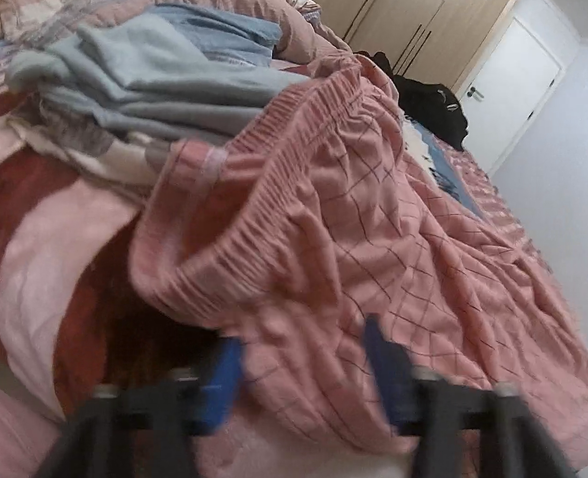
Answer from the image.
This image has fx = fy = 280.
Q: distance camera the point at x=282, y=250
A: Its depth is about 0.096 metres.
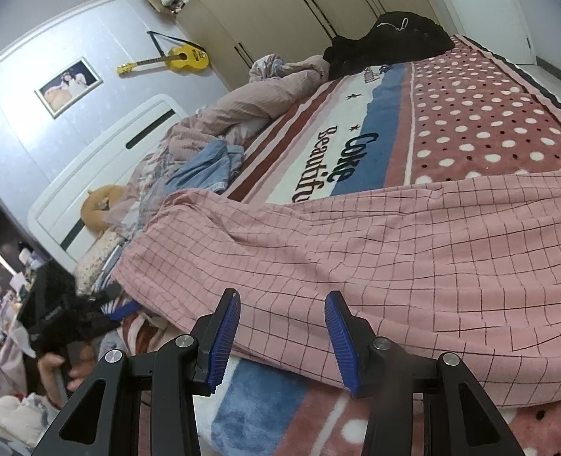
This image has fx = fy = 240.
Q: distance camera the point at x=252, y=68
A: Its depth is about 1.119 metres.
